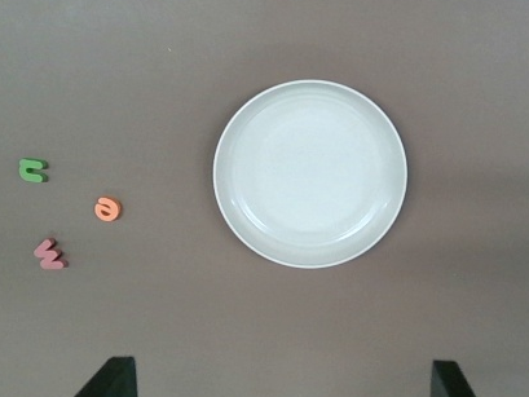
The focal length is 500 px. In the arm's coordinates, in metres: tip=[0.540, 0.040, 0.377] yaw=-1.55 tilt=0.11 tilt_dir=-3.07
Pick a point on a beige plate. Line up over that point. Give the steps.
Beige plate: pixel (308, 172)
Where the gripper would land: (305, 165)
Gap right in the image ≈ 0.003 m
Gap up in the image ≈ -0.008 m
Image right, in the arm's axes = (cos(yaw), sin(yaw)) = (cos(-1.55), sin(-1.55)) = (0.021, -1.000)
Image up, in the arm's axes = (-sin(yaw), cos(yaw)) = (1.000, 0.021)
Move = gap right × image right + gap up × image up = 0.003 × (0.021, -1.000) + (-0.008) × (1.000, 0.021) = (-0.008, -0.003) m
Goal = tip + move = (0.540, 0.040) + (-0.008, -0.003) = (0.532, 0.037) m
Length of the move = √((-0.008)² + (-0.003)²) = 0.009 m
Already lined up (within 0.02 m)? 0.009 < 0.02, so yes
